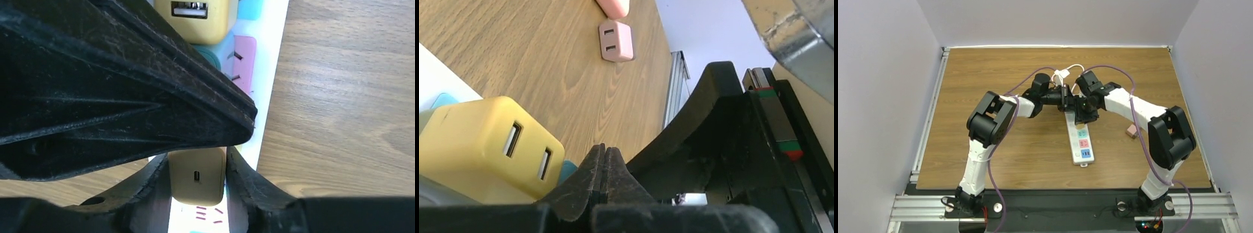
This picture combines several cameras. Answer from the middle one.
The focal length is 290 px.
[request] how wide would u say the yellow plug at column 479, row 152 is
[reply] ~0.050 m
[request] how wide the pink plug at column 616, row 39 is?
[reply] ~0.038 m
